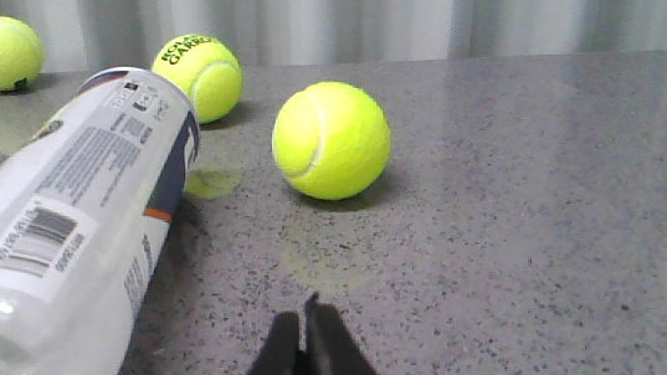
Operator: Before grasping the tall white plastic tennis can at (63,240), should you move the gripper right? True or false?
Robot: false
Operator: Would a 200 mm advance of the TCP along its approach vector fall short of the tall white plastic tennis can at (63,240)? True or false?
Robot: false
